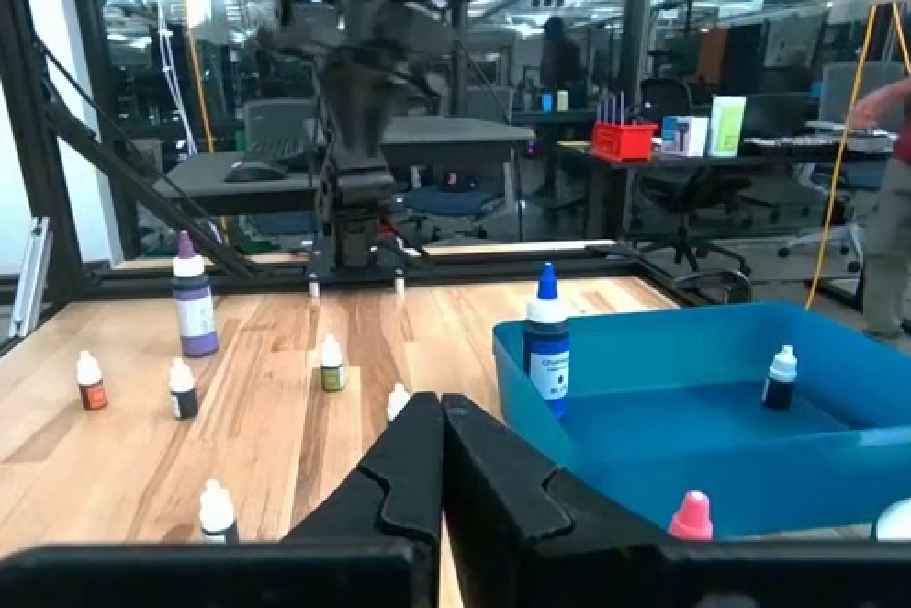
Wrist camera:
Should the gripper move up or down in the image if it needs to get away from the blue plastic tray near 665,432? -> up
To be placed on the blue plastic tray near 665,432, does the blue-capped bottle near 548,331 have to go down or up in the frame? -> down
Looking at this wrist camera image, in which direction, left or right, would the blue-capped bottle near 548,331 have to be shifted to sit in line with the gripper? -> left
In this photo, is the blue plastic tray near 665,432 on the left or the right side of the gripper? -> right
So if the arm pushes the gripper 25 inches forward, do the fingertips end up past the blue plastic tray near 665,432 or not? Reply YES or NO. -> YES.
